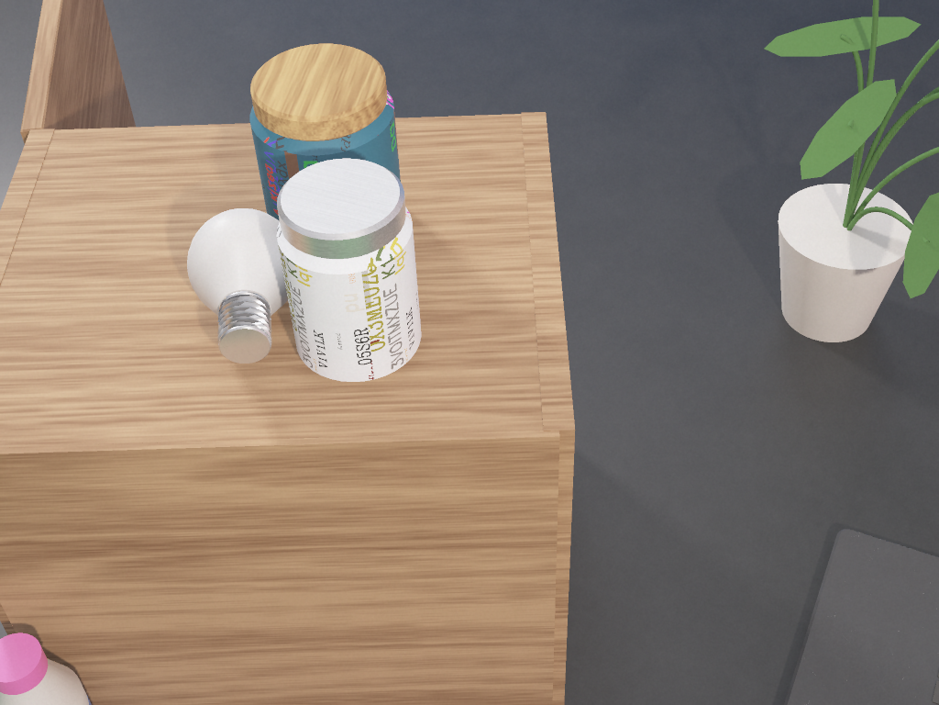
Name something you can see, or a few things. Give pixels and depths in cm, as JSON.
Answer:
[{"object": "jar", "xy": [349, 269], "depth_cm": 58.7}]

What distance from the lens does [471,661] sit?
0.758m

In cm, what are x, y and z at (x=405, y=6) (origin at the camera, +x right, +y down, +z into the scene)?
(-7.0, -37.9, 143.3)

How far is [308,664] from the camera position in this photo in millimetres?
758

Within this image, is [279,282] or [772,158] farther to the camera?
[772,158]

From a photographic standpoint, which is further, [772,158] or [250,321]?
[772,158]

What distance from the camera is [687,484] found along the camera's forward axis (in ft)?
3.144

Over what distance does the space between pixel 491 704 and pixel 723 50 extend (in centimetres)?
80.7

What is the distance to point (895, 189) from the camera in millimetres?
1187

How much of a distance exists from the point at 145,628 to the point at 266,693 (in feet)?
0.307

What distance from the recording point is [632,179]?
120.9cm

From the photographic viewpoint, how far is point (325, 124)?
64.2 centimetres

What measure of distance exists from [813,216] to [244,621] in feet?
1.824

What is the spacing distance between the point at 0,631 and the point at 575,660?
0.390 meters

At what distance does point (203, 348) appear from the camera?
66.5 cm

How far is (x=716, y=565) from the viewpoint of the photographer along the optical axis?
90.8cm

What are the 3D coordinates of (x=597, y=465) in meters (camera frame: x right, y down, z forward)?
(0.095, 0.084, 0.973)

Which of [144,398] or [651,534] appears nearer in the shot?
[144,398]
